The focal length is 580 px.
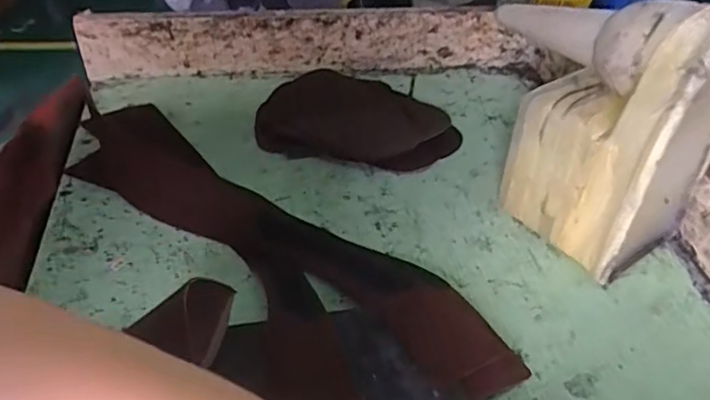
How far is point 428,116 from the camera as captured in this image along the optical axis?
0.60 meters

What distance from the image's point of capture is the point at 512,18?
48.3 cm

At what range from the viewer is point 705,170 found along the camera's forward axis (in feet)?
1.52

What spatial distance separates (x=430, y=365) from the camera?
1.192 ft

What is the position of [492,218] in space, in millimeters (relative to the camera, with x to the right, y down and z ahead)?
(121, 17, 511)

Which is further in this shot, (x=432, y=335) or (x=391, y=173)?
(x=391, y=173)

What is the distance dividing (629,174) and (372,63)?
1.250ft

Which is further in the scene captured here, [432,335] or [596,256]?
[596,256]

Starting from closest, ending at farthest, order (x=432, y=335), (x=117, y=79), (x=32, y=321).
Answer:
(x=32, y=321), (x=432, y=335), (x=117, y=79)

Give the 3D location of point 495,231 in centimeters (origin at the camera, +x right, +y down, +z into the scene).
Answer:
(12.1, 2.7, 49.9)

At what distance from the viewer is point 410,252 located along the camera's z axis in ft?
1.55

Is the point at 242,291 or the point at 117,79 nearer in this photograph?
the point at 242,291

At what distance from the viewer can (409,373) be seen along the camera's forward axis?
359 millimetres

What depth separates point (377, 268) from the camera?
1.447 ft

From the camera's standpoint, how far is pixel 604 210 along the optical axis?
42.7 centimetres

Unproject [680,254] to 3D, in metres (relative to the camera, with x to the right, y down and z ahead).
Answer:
(0.275, 0.046, 0.489)

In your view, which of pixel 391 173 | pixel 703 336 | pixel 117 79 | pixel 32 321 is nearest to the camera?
pixel 32 321

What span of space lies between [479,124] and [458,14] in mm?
143

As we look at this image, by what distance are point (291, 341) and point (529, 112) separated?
0.830 ft

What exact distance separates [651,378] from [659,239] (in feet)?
0.47

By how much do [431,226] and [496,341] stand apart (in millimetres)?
135

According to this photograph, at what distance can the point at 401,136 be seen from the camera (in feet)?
1.86

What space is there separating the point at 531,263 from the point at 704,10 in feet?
0.71
